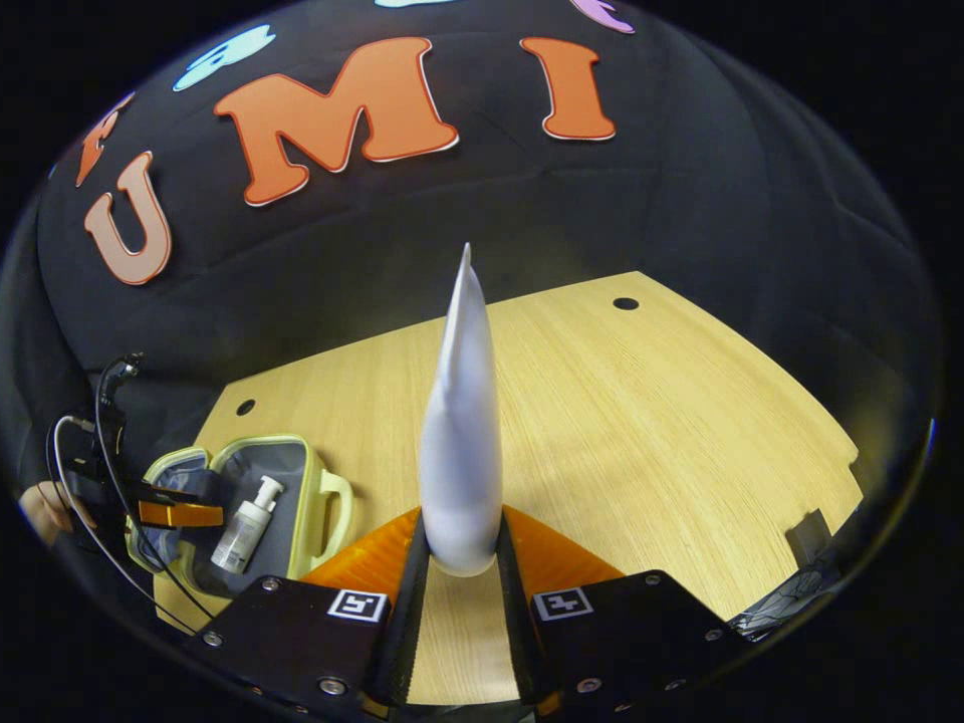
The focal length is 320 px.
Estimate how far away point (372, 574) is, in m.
0.083
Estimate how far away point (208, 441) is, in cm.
52.6
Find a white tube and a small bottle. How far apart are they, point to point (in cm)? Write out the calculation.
White tube: at (459, 453), depth ≈ 9.7 cm
Small bottle: at (249, 520), depth ≈ 29.8 cm
Difference in the image plane ≈ 31.5 cm
Depth difference = 29.8 − 9.7 = 20.1 cm
Total distance = √(difference in the image plane² + depth difference²) = √(31.5² + 20.1²) = 37.4 cm
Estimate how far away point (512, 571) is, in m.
0.086
